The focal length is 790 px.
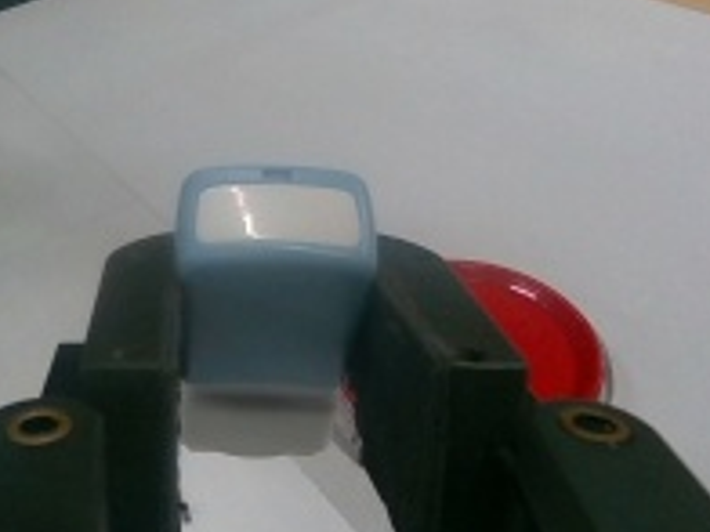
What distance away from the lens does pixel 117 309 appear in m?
0.079

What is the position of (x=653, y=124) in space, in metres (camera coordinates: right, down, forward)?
(0.121, -0.059, 0.357)

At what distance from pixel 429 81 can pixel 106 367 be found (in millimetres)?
341

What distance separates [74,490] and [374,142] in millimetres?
303

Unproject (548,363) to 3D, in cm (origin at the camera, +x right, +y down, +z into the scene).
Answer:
(5.3, 2.8, 23.9)

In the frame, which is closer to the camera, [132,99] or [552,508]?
[552,508]

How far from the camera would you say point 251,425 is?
0.106 metres

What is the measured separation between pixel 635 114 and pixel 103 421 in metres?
0.337

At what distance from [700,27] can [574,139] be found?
4.89 inches

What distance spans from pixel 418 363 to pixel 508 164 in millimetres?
269

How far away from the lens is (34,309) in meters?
0.272

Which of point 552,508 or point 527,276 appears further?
point 527,276

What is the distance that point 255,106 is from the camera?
378 mm

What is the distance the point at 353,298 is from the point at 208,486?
14.5 cm

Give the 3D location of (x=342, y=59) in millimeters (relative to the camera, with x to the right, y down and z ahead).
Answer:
(-8, -106, 410)

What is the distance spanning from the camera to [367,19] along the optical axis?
17.45 inches

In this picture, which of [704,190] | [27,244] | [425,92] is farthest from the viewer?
[425,92]

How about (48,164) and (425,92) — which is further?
(425,92)

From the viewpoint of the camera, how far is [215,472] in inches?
8.74

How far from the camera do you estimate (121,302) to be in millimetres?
81

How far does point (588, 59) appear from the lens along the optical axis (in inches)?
15.81

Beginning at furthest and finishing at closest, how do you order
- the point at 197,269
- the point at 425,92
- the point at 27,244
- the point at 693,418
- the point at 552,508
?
the point at 425,92 → the point at 27,244 → the point at 693,418 → the point at 197,269 → the point at 552,508

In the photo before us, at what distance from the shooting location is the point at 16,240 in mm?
301
